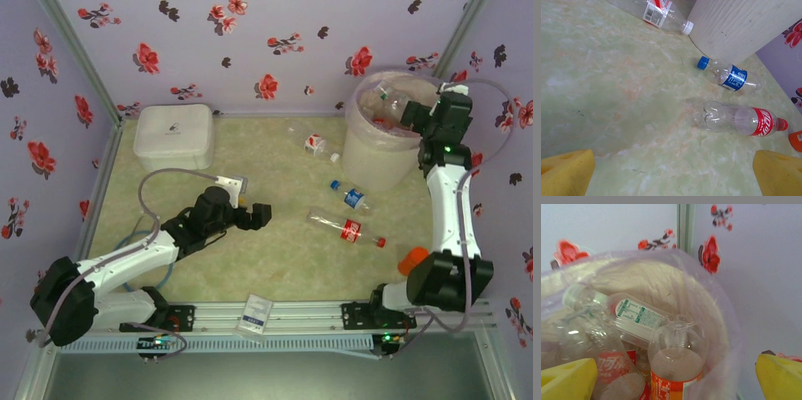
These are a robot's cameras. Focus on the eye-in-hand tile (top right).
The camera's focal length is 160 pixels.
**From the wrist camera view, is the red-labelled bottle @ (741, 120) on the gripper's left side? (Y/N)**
N.

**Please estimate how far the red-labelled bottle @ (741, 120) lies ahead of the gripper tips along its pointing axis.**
Estimated 17.8 cm.

